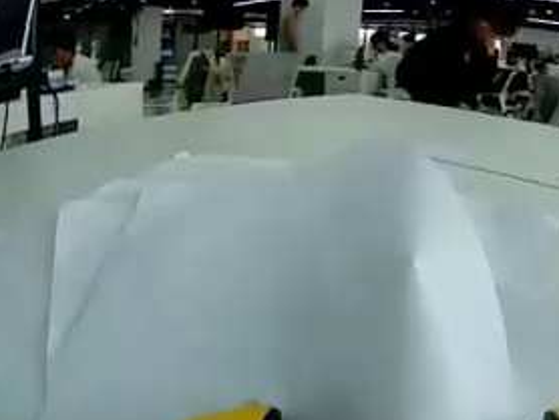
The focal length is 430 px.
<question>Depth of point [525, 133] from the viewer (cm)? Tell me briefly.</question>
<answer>Point [525, 133] sits 70.2 centimetres from the camera.</answer>
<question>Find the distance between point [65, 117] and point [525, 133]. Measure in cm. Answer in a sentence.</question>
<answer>Point [525, 133] lies at a distance from point [65, 117] of about 197.9 centimetres.</answer>
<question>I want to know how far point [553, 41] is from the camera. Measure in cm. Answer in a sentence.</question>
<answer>Relative to the camera, point [553, 41] sits at a depth of 400.4 centimetres.</answer>
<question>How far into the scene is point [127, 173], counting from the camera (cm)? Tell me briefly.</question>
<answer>Point [127, 173] lies at roughly 42.9 centimetres from the camera.</answer>
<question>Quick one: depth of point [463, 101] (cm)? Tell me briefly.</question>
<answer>The photo places point [463, 101] at a depth of 185.0 centimetres.</answer>
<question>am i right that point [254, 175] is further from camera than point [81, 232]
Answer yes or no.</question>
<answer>yes</answer>
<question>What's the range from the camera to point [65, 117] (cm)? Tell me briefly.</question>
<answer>Looking through the camera, point [65, 117] is about 188.6 centimetres away.</answer>
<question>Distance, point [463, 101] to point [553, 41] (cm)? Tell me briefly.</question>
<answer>Straight-line distance, point [463, 101] to point [553, 41]: 350.9 centimetres.</answer>
